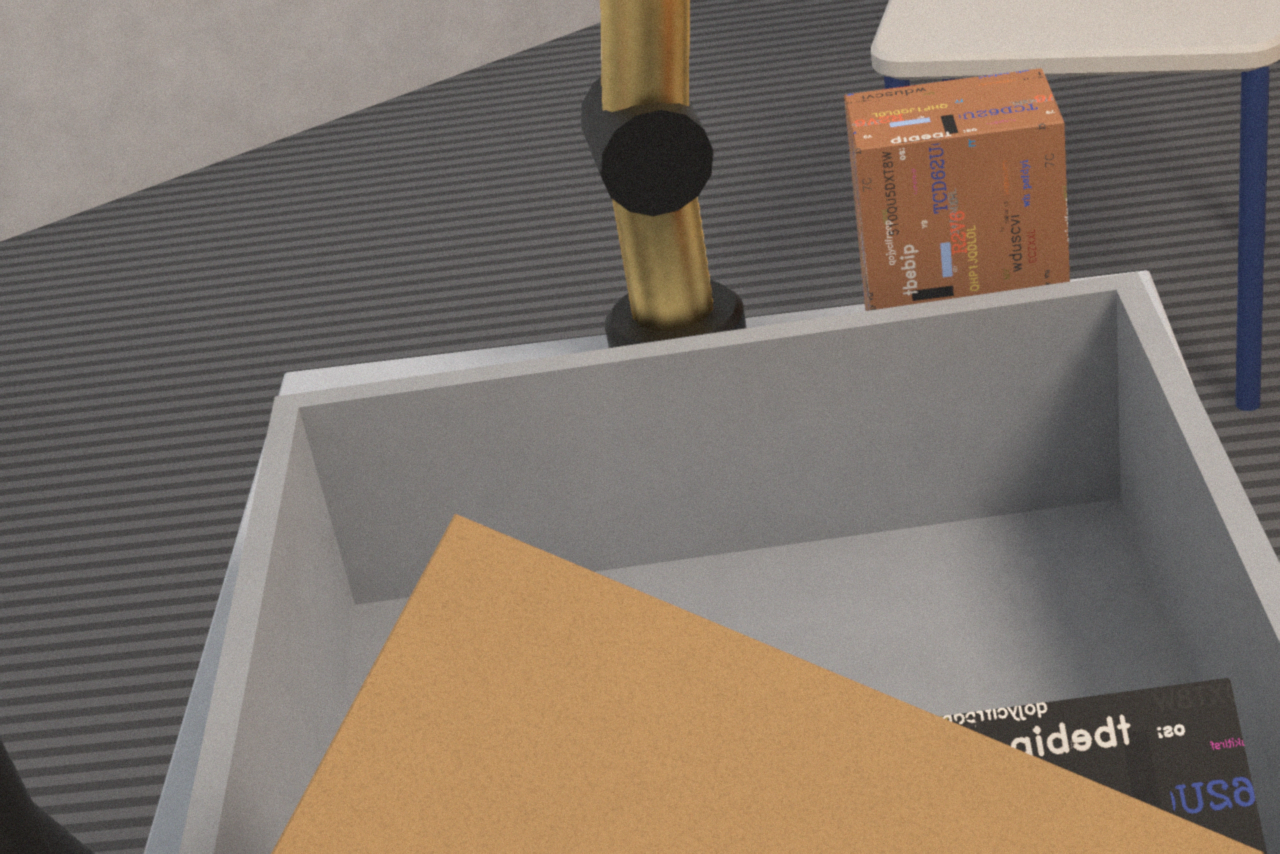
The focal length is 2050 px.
how far is the spot at 1114,487 from the spot at 74,281 in real life
Reply in plain English.
Looks like 2.386m.

distance camera the spot at 192,141
Reply in plain English.
Approximately 3.338m.

How do the spot at 74,281 and the spot at 1114,487 compare, which is closer to the camera? Reply in plain English.
The spot at 1114,487 is in front.

Give me the depth of the spot at 574,547. Reply in plain English.
Roughly 0.990m from the viewpoint.

From where this photo was taken, how far away is the spot at 833,709? Reply in plain English.
Somewhere near 0.595m.

Judging by depth only, is the spot at 1094,586 nearer to the viewer than the spot at 1269,309? Write 1 for yes and 0 for no.
1

